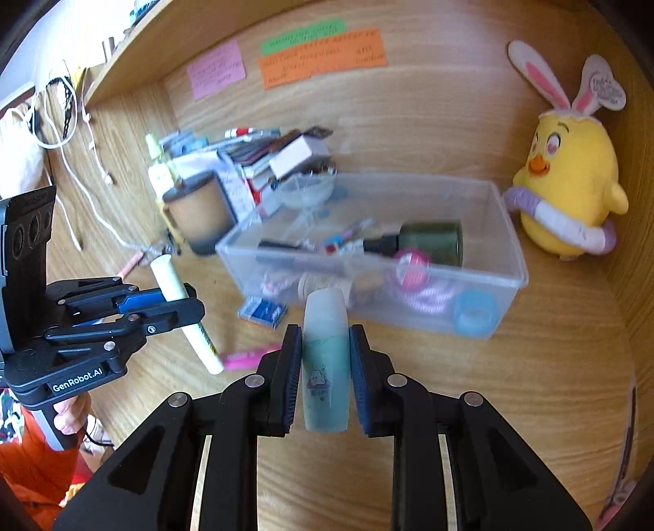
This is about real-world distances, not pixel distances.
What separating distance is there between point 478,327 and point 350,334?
0.412 ft

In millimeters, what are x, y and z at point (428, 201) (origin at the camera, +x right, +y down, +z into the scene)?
(125, -81, 270)

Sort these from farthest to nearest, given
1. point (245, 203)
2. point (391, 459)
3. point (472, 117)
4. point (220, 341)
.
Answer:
point (245, 203) → point (472, 117) → point (220, 341) → point (391, 459)

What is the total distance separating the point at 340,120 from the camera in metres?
0.347

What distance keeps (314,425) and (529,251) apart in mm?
301

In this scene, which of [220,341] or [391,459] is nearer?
[391,459]

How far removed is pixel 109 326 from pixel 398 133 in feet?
1.317

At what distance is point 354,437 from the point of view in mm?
147

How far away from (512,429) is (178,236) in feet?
1.660

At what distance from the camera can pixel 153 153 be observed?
1.014 ft

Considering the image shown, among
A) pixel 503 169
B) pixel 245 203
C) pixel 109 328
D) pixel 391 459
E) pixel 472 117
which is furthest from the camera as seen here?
pixel 245 203

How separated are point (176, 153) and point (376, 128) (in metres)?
0.375

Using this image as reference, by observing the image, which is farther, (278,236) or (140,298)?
(278,236)

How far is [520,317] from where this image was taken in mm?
177

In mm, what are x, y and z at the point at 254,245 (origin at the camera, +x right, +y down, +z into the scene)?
(-74, -28, 267)

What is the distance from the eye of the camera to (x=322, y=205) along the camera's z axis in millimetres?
338

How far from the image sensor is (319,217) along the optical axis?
1.169 ft

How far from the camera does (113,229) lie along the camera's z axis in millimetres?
365

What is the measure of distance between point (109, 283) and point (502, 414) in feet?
1.005

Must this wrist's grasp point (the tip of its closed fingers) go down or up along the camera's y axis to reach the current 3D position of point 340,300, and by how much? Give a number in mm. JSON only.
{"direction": "up", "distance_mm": 22}

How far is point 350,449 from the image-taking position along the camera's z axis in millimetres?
140

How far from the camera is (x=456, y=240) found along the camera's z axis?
0.176 meters

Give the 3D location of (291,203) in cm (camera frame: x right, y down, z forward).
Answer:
(-4.1, -8.9, 32.4)

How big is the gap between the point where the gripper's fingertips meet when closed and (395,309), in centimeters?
8.8

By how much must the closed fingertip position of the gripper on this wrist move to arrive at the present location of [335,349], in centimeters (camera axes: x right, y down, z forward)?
(0.5, -0.2, -2.2)

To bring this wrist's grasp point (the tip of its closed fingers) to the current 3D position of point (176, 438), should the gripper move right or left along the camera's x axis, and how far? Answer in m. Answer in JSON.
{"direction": "left", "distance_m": 0.041}

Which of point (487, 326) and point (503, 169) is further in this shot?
point (503, 169)
